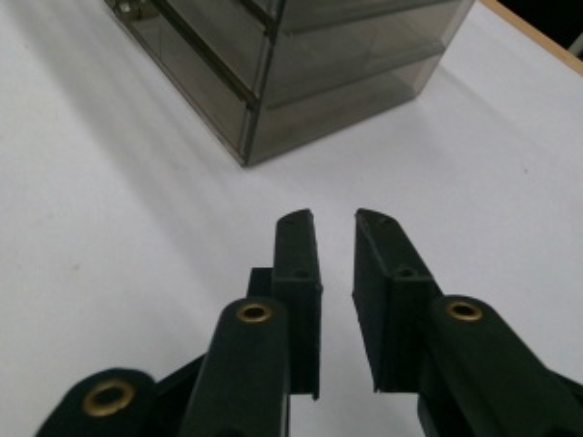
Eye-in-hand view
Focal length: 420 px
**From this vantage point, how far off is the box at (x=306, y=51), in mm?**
155 mm

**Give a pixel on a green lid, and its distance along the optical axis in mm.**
not found

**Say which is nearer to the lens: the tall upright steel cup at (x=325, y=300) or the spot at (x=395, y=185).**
not in view

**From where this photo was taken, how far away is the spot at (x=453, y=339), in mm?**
62 mm

